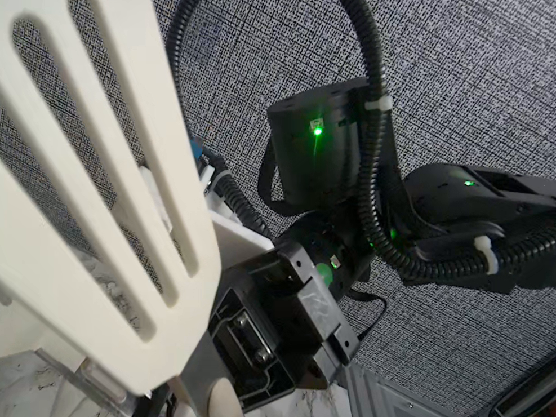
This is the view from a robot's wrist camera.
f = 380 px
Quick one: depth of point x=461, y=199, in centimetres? It's 24.5 cm away.
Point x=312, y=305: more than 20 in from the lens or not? No
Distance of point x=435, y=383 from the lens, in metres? It's roughly 0.717 m from the lens.
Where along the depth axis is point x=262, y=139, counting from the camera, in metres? 0.570 m, roughly.
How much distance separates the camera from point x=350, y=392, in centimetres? Estimated at 64.8 cm.
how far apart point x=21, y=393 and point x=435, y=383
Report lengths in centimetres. Roughly 67.0 cm in a straight line.
